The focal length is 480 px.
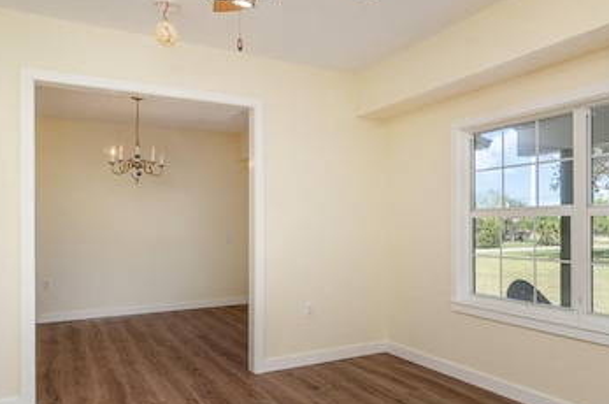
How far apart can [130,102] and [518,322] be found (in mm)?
4807

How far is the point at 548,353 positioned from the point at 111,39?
3802mm

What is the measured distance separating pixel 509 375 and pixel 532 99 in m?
1.95

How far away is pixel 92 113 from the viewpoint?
642 cm

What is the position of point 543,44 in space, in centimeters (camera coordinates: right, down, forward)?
(142, -92, 269)

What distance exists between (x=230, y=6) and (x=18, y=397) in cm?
290

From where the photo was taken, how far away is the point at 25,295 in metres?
3.48

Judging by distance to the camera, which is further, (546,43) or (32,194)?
(32,194)

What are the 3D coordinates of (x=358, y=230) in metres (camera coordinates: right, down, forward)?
(0.55, 0.29, 4.58)

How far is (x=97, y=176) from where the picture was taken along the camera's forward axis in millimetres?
6967

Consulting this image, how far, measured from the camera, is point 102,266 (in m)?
6.91

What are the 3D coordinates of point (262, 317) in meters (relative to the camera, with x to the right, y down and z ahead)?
(-0.33, 0.99, 4.13)

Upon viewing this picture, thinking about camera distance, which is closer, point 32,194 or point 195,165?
point 32,194

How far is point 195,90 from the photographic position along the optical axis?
4.02m

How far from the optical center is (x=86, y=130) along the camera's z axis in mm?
6940

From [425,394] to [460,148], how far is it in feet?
6.39

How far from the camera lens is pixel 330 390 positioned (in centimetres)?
355

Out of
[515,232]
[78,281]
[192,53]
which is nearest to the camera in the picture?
[515,232]

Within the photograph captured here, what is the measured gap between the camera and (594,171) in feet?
9.28

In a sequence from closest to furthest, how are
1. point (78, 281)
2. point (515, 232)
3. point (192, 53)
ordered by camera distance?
1. point (515, 232)
2. point (192, 53)
3. point (78, 281)

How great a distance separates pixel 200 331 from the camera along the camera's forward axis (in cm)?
584

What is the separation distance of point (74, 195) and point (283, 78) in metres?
3.93

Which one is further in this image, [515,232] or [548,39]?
[515,232]
